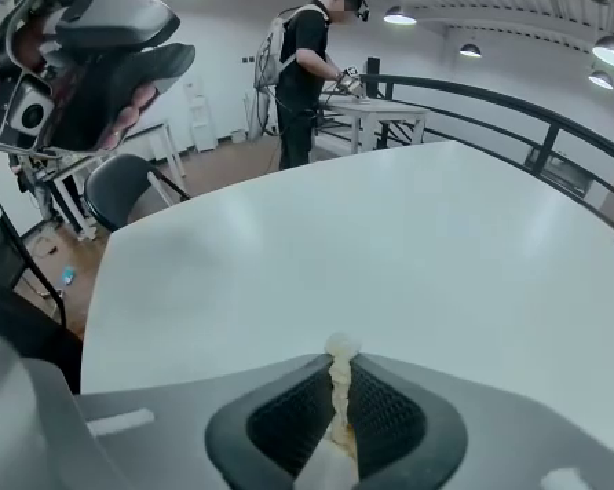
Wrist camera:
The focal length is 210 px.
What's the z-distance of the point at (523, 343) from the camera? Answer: Approx. 9.1cm
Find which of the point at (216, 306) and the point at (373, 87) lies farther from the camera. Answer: The point at (373, 87)
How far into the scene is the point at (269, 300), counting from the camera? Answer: Approx. 15.2cm
